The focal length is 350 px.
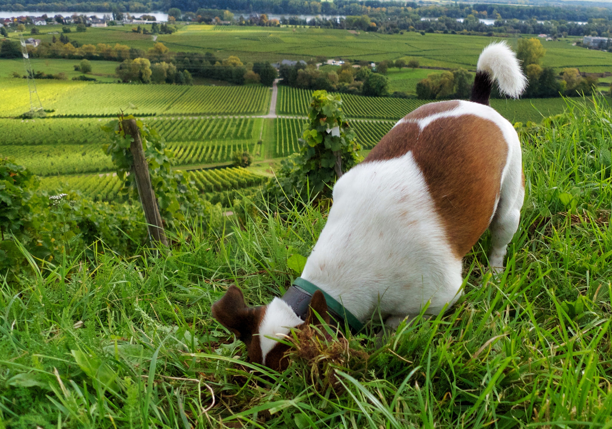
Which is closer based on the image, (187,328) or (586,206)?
(187,328)

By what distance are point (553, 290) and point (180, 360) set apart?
7.28 feet

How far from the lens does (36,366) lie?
141 centimetres

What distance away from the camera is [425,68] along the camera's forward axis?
29.8 metres

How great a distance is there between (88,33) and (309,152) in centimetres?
5055

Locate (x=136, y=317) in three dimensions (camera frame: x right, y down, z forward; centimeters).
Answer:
(-116, 71, 238)

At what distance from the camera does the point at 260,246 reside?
9.92ft

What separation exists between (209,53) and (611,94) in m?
46.5

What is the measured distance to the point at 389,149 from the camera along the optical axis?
221 cm

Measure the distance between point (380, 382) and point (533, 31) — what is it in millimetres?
27656

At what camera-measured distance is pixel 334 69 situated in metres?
35.4

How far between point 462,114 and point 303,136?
3264 mm

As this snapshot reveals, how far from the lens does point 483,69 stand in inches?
117

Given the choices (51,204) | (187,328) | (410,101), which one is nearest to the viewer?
(187,328)

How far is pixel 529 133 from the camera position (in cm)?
496

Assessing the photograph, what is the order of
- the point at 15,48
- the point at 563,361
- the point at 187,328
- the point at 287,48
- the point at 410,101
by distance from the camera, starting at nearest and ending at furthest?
the point at 563,361
the point at 187,328
the point at 410,101
the point at 15,48
the point at 287,48

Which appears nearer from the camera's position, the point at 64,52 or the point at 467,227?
the point at 467,227

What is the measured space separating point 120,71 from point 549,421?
50.1m

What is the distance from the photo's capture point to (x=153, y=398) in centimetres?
156

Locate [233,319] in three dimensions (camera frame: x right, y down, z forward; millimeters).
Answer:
(-357, 516, 1707)

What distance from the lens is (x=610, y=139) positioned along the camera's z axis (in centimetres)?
357

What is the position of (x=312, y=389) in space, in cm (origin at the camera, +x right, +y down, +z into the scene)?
(3, 80, 159)

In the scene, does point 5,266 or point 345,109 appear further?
point 345,109
